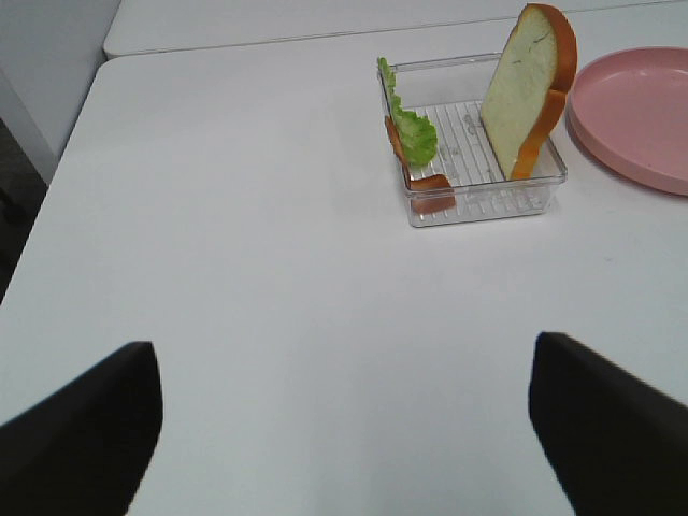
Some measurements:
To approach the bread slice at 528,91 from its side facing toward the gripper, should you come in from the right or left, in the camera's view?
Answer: left
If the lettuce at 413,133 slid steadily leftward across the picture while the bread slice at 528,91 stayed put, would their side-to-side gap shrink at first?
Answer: no
